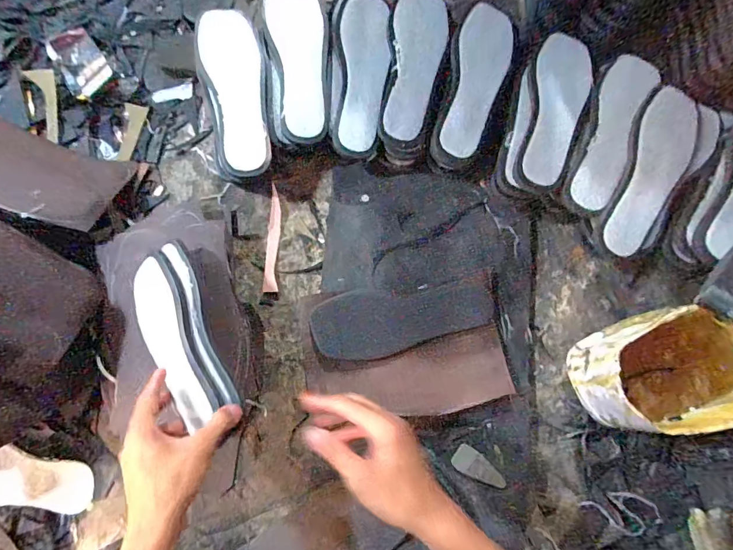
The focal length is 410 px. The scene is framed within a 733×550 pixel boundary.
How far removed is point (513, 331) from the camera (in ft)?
1.87

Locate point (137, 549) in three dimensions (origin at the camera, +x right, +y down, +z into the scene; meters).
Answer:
(-0.170, 0.203, 0.286)

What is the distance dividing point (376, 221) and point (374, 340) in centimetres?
17.0

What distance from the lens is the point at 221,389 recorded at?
414 millimetres

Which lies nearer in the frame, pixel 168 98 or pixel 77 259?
pixel 77 259

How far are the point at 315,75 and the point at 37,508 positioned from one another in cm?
68.2

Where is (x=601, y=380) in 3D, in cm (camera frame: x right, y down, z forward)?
(26.3, 11.9, 47.7)

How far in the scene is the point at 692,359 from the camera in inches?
19.67

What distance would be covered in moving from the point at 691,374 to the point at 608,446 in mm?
130

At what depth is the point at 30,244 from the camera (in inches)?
18.91

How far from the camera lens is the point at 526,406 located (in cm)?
54.6

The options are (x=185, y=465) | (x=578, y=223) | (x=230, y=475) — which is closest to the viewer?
(x=185, y=465)

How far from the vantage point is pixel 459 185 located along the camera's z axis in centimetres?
57.9

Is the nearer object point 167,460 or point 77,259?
point 167,460

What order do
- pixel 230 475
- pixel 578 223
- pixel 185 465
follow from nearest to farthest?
pixel 185 465
pixel 230 475
pixel 578 223

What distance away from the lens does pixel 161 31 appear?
0.65 meters

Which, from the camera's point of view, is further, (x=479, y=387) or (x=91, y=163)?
(x=91, y=163)

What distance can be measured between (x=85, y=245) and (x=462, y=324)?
1.717ft

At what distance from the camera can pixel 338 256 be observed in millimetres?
581

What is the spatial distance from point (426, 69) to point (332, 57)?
13.4cm

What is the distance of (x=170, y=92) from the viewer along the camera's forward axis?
633 millimetres

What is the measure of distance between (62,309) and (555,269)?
2.207 feet

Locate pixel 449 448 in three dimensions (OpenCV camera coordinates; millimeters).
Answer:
(103, 219, 520)
